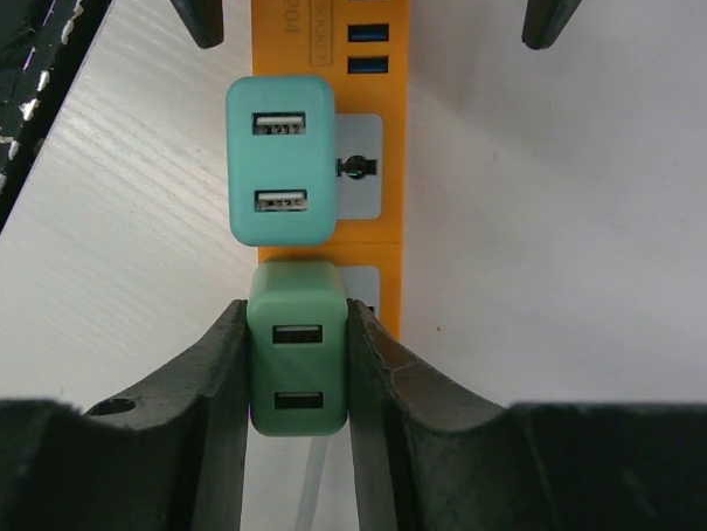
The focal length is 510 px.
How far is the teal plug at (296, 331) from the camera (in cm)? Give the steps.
Real size ~ 4.5 cm
Edges: (296, 262), (296, 435)
Apparent size = 435 - 262 = 173 px
Distance = focal length * real size / apparent size = 510 * 4.5 / 173 = 13.3 cm
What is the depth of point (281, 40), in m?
0.153
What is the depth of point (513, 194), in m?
0.192
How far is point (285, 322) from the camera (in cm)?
12.4
